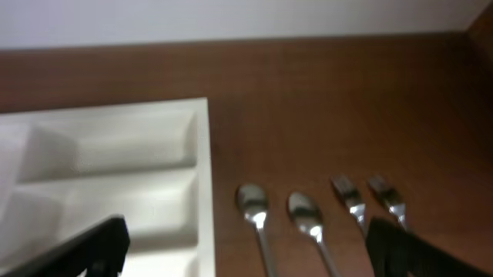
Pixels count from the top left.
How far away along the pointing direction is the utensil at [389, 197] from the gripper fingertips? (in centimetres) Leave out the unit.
22.4
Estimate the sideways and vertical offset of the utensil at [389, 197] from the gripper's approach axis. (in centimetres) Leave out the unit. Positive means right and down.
[+21.1, +15.9]
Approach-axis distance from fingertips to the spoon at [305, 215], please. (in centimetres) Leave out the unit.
20.4
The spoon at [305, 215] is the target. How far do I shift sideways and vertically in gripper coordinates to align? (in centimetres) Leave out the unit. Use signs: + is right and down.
[+8.5, +17.5]
